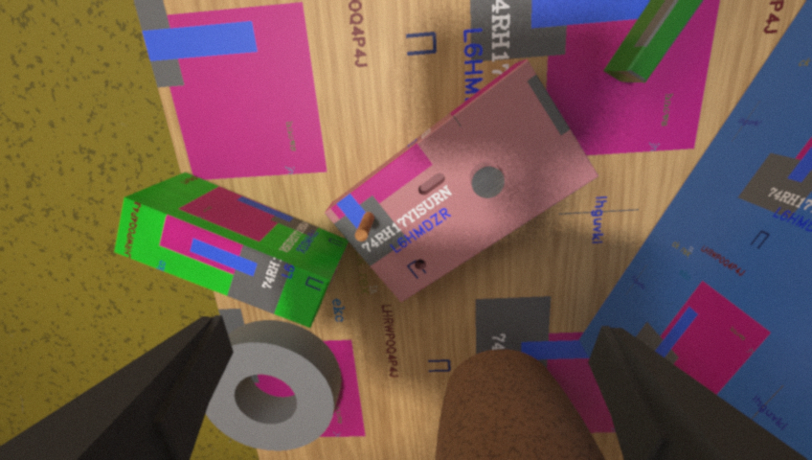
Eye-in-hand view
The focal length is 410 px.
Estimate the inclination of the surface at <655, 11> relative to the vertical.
0 degrees
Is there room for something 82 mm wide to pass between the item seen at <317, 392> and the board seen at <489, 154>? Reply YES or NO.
NO
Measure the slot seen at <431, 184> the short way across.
5 mm
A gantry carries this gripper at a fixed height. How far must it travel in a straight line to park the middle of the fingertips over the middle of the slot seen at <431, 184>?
14 mm
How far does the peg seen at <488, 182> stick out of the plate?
9 mm
